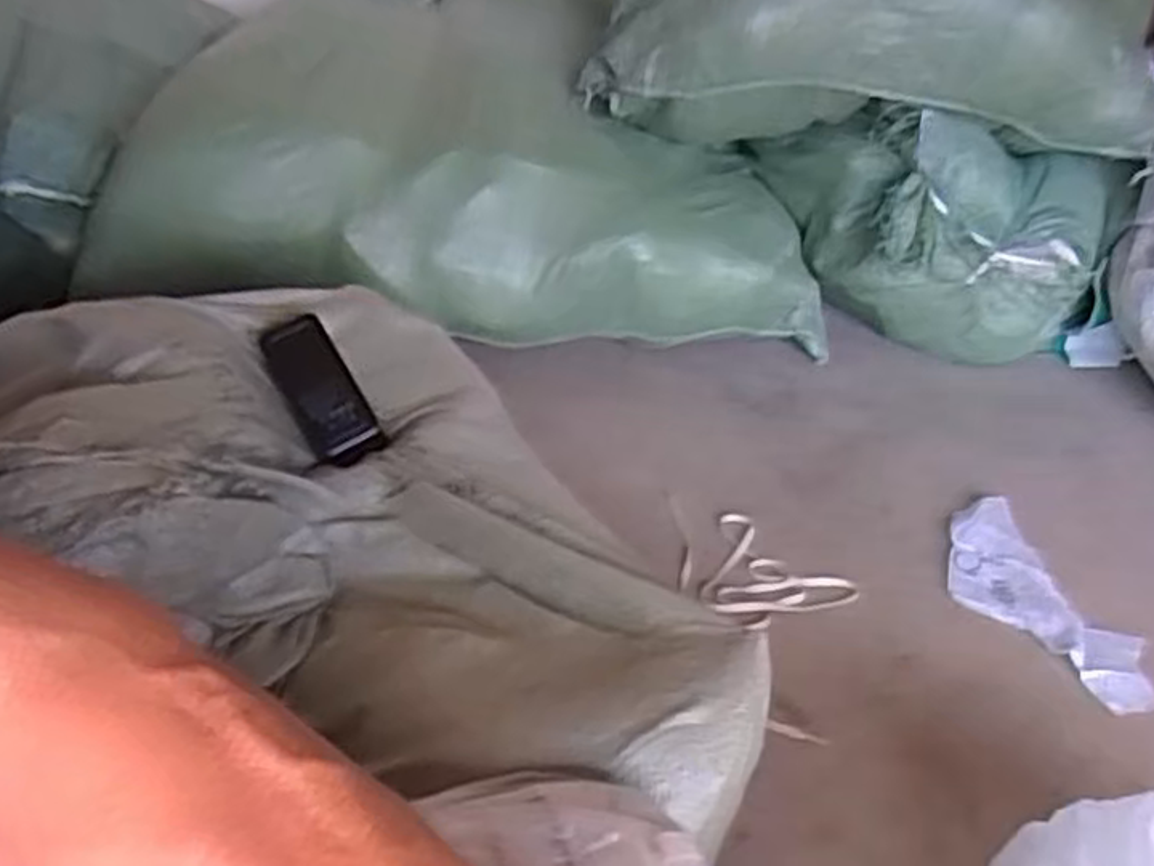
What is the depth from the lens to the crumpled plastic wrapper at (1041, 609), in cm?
110.4
